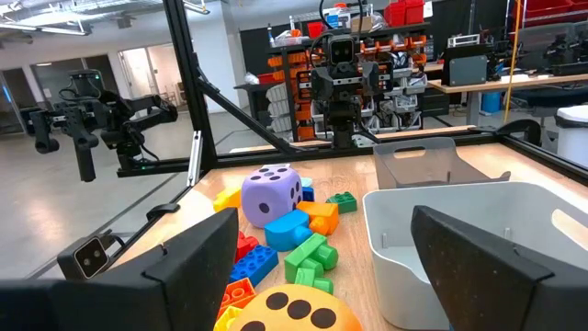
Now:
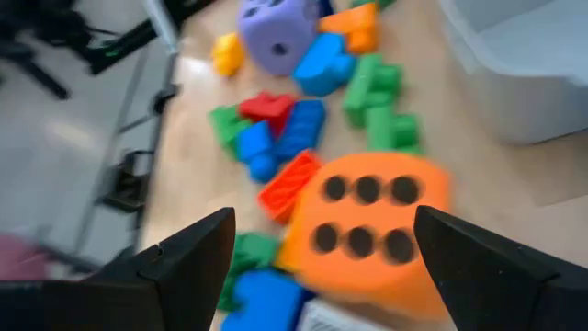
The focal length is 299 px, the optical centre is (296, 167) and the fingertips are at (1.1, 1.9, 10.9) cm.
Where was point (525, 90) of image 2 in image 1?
[391, 274]
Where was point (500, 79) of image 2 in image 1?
[380, 262]
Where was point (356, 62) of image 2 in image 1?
[311, 235]
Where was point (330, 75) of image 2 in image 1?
[289, 237]
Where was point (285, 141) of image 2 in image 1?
[238, 267]
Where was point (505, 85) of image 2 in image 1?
[383, 269]
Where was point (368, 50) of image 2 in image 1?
[322, 232]
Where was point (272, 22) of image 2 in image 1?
[267, 188]
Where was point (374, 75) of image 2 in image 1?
[316, 248]
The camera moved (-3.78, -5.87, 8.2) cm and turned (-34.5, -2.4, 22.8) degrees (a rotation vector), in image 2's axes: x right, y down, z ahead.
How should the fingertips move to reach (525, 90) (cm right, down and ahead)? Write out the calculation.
In image 1: (391, 274)
Lens distortion: small
Without the rotation = (391, 274) rotated by (34.5, 2.4, -22.8) degrees = (404, 43)
Disparity in x = 404 - 525 = -121 px
Pixels from centre = 404 - 296 = 108 px
Depth = (focal length * move right - pixels from centre * move ahead) / disparity = (299 * (-3.78) - 108 * 8.2) / (-121) = (-1130.22 - 885.6) / (-121) = -2015.82 / (-121) = 16.7 cm
Right of the camera ≈ 13.0 cm
Down from the camera ≈ -4.4 cm
From the fingertips = (right, down, depth) - fingertips = (13.0, -4.4, 16.7) - (1.1, 1.9, 10.9) = (11.9, -6.3, 5.8) cm
Between the fingers? no
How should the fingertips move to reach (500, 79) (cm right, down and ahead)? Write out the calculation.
In image 1: (380, 262)
Lens distortion: small
Without the rotation = (380, 262) rotated by (34.5, 2.4, -22.8) degrees = (391, 36)
Disparity in x = 391 - 500 = -109 px
Pixels from centre = 391 - 296 = 95 px
Depth = (focal length * move right - pixels from centre * move ahead) / disparity = (299 * (-3.78) - 95 * 8.2) / (-109) = (-1130.22 - 779) / (-109) = -1909.22 / (-109) = 17.5 cm
Right of the camera ≈ 12.1 cm
Down from the camera ≈ -5.2 cm
From the fingertips = (right, down, depth) - fingertips = (12.1, -5.2, 17.5) - (1.1, 1.9, 10.9) = (11.0, -7.1, 6.6) cm
Between the fingers? no
